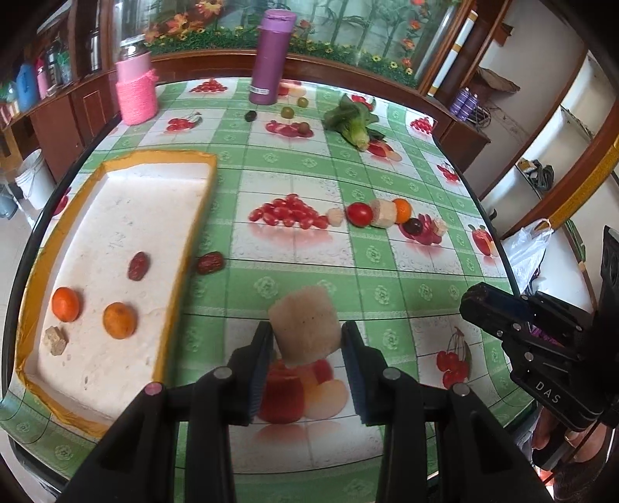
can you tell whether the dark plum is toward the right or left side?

Right.

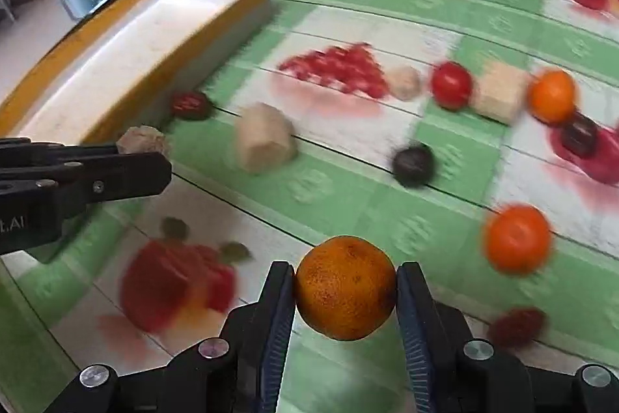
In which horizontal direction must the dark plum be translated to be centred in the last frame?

Left.

